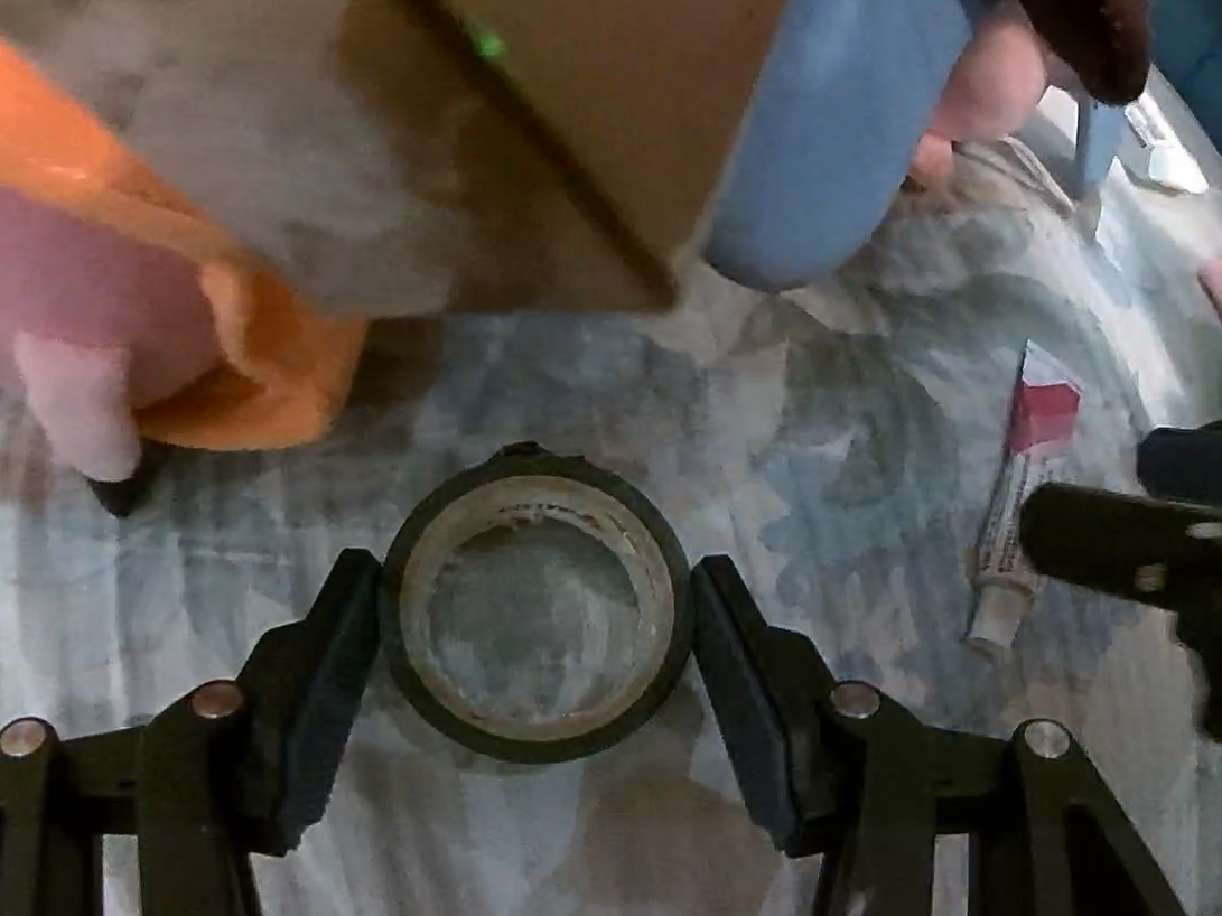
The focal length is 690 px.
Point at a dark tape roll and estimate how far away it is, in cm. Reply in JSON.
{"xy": [521, 485], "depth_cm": 11.7}
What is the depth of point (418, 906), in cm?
9.3
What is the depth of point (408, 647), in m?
0.11
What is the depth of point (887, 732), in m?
0.06
